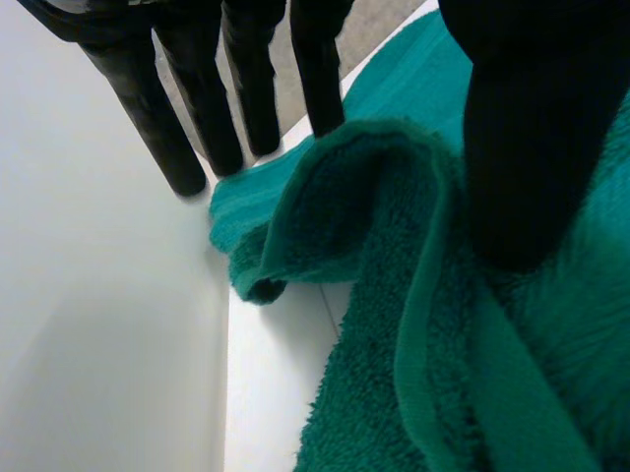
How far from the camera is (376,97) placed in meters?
0.321

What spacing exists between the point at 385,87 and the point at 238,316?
218mm

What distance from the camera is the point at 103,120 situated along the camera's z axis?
1.219ft

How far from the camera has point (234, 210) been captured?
0.328 meters

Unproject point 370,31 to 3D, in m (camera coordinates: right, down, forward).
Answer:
(0.072, -0.272, 0.503)

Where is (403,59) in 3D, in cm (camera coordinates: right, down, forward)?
(7.2, -15.0, 31.9)

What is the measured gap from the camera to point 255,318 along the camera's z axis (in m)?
0.232

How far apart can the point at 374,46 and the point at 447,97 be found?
31.6 centimetres

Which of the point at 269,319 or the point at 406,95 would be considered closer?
the point at 269,319

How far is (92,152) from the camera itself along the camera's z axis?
0.324m

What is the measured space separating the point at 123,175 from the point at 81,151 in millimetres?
36

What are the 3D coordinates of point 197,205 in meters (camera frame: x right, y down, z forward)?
(-0.116, -0.034, 0.379)

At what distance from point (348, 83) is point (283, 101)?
93 mm

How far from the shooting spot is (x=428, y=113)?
0.816 ft

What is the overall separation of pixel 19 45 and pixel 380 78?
0.318 m

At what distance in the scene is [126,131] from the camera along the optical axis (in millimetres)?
388

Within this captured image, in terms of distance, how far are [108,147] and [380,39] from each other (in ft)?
1.201

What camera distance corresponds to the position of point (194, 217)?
0.360 meters

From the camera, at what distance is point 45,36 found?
0.386 meters
